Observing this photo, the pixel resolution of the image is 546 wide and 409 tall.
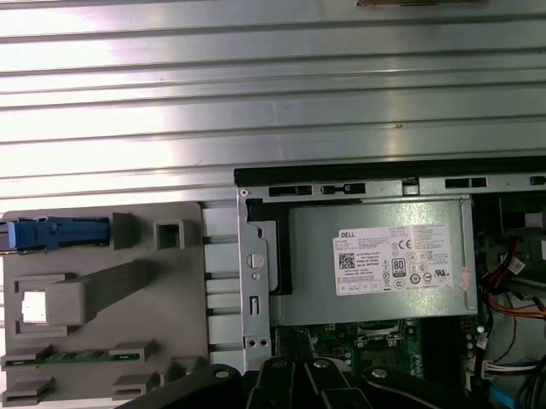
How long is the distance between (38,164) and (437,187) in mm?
404

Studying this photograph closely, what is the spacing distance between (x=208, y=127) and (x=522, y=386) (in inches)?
15.88

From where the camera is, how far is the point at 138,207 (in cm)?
37.2

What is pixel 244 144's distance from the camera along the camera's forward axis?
0.380 meters

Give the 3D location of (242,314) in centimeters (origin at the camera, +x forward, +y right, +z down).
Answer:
(20.2, -1.8, 6.4)

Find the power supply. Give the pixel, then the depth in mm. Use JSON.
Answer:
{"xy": [380, 260], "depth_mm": 219}

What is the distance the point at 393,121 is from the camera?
1.257 feet

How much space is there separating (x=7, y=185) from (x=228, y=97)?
267mm

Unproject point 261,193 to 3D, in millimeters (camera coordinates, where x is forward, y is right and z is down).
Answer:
(209, -7, -9)

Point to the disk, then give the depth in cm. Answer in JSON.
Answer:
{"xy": [55, 233], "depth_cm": 24.8}

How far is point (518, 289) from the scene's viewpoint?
0.325 m

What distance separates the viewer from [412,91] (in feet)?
1.261

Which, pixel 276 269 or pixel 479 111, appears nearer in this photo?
pixel 276 269

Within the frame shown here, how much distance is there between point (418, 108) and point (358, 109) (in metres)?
0.069

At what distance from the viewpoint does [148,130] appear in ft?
1.241

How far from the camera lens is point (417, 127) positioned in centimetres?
38.3

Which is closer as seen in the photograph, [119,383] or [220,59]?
[119,383]

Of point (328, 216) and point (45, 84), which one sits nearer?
point (328, 216)

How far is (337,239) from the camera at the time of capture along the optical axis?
8.60 inches
